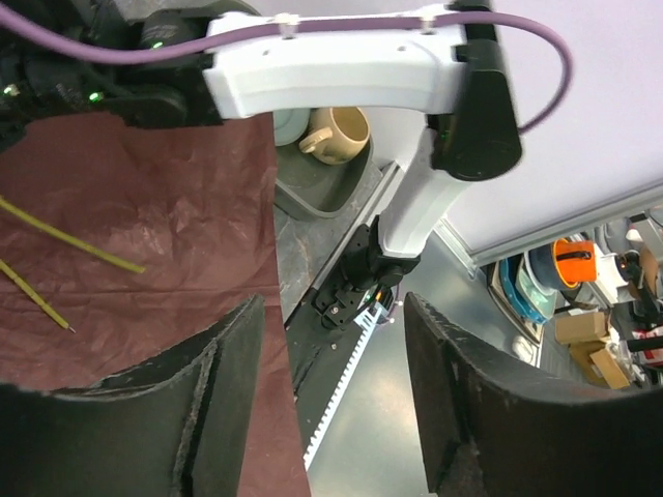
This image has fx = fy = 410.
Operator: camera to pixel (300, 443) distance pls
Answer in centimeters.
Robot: 48.6 centimetres
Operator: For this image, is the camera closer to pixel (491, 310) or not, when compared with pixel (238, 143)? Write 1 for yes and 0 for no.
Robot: 0
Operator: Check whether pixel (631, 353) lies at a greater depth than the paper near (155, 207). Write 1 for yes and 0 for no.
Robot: 1
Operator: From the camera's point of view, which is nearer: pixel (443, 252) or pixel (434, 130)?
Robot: pixel (434, 130)
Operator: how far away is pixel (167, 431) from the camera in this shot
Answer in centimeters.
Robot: 6.6 centimetres
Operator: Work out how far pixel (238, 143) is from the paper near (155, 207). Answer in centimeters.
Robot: 13.5 centimetres
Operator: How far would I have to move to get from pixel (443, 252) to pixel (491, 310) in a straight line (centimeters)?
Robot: 17.4 centimetres
